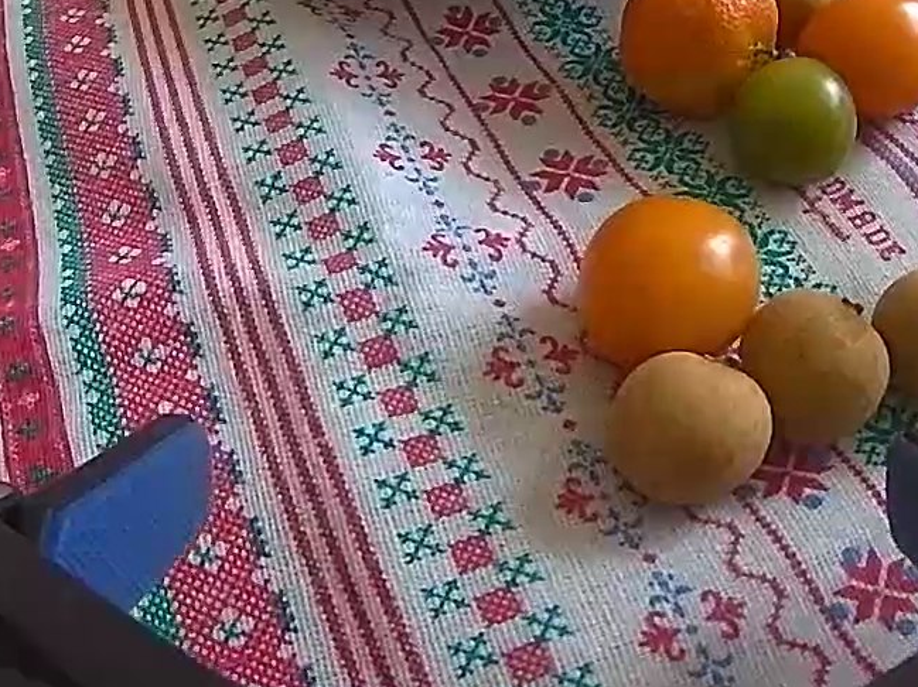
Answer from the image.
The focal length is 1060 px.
Query: Tell me how wide the green tomato near (789, 118) is. Answer in centimeters. A rough figure will do. Write numbers in words.
Result: three centimetres
Query: Pick the farther one: the cloth near (12, 136) or the orange tomato near (671, 270).
Result: the cloth
